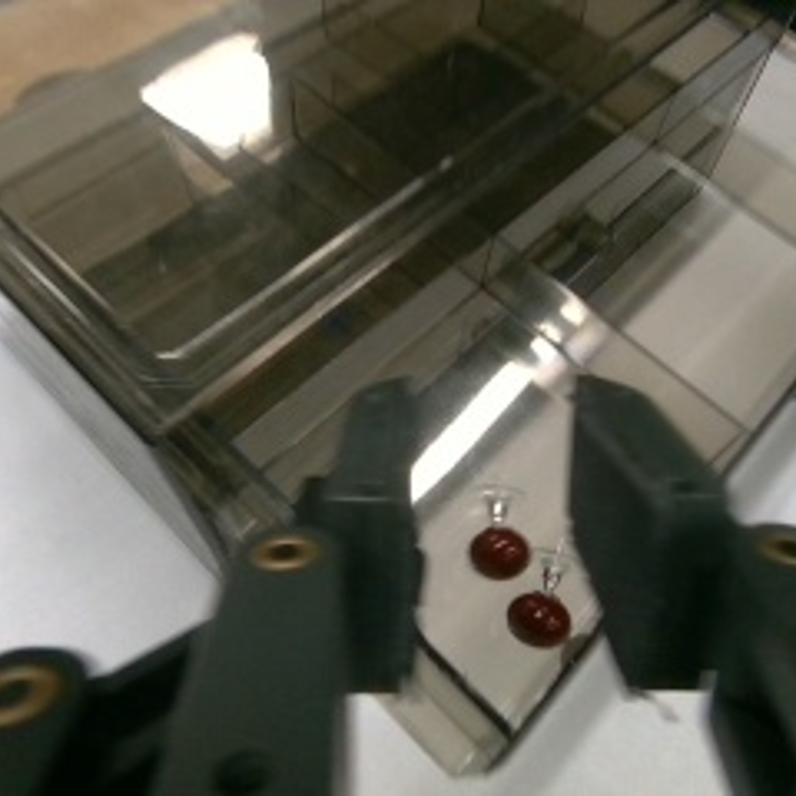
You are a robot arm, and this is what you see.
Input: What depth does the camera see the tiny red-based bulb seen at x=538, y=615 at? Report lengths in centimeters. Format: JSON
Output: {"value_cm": 12.3}
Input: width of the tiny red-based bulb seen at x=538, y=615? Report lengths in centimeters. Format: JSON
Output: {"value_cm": 1.0}
